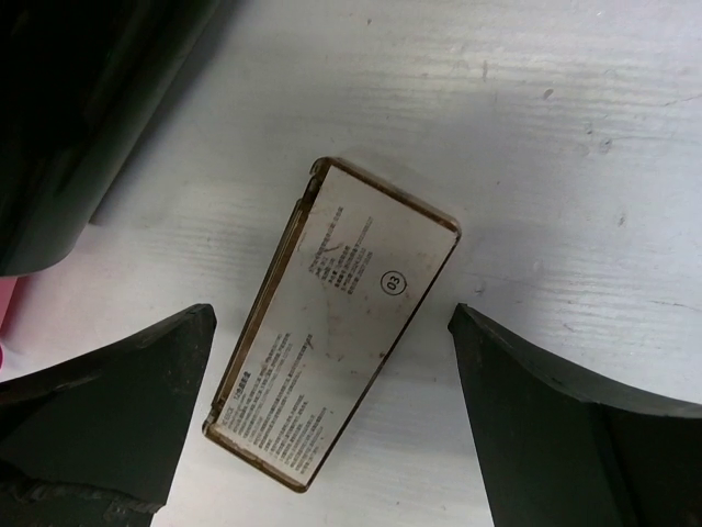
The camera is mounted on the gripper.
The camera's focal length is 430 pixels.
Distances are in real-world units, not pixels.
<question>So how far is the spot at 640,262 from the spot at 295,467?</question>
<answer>14.6 centimetres</answer>
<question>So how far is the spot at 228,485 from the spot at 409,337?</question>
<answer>12.2 centimetres</answer>
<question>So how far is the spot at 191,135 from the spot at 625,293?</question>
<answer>15.8 centimetres</answer>
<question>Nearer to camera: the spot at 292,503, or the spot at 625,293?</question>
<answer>the spot at 625,293</answer>
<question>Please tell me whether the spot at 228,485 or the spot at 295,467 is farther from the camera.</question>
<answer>the spot at 228,485</answer>
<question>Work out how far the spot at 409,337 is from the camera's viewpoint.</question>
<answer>15.8 centimetres</answer>
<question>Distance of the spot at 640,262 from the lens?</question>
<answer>13.2 centimetres</answer>
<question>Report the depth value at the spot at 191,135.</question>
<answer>15.6 centimetres</answer>
